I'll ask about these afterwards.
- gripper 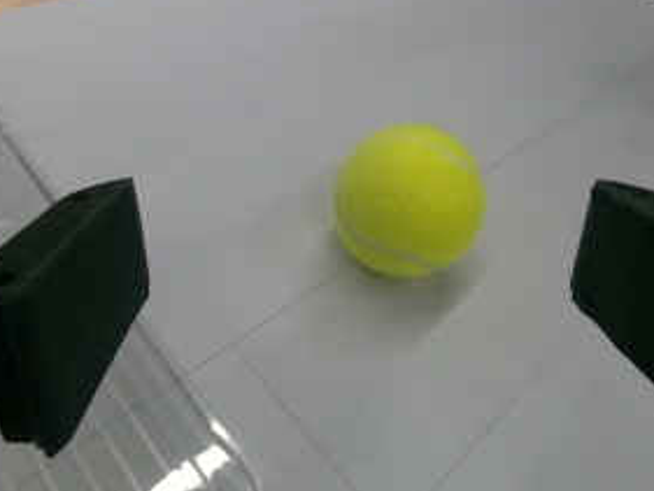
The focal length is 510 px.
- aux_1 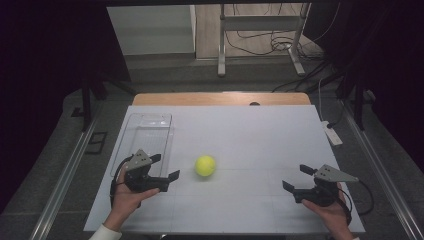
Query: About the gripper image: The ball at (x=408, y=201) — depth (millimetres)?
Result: 196
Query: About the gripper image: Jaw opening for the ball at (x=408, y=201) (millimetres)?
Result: 63
